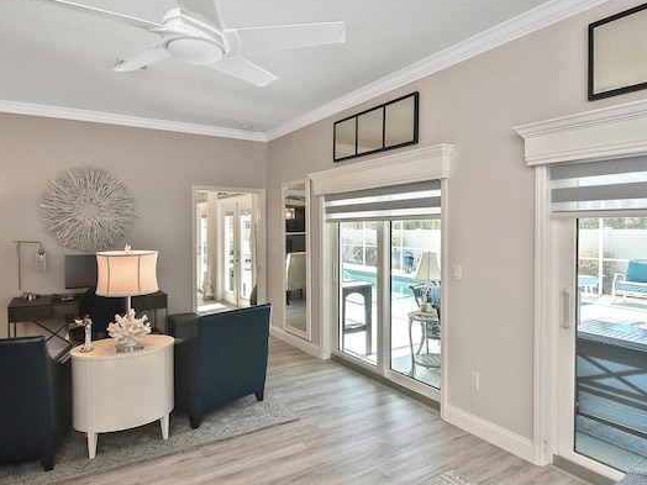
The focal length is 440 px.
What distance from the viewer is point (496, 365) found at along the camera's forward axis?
296 centimetres

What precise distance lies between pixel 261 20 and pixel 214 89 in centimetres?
161

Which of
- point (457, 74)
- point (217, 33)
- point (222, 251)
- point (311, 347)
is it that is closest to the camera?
point (217, 33)

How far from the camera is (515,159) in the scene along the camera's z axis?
2.79 meters

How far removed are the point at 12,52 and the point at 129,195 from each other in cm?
217

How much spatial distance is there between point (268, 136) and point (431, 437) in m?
4.58

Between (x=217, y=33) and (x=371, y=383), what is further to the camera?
(x=371, y=383)

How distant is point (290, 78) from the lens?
399cm

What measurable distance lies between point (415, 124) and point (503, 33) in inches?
38.0

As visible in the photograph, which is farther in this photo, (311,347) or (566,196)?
(311,347)

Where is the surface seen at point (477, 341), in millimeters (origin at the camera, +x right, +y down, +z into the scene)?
(1119, 718, 3111)

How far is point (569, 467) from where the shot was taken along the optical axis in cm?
258

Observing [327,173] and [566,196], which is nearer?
[566,196]

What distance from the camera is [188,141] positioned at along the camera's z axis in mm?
5873

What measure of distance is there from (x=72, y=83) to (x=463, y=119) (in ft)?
11.7

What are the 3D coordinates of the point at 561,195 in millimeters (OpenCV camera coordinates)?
(1428, -282, 2543)

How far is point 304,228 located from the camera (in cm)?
553

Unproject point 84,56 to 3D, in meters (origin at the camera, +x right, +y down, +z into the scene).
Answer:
(-1.86, -1.45, 3.56)

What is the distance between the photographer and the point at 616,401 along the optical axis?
96.0 inches

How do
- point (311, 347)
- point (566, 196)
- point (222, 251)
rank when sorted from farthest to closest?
point (222, 251) > point (311, 347) > point (566, 196)

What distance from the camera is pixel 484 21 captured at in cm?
278

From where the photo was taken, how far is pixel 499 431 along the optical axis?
115 inches

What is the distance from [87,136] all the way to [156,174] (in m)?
0.84
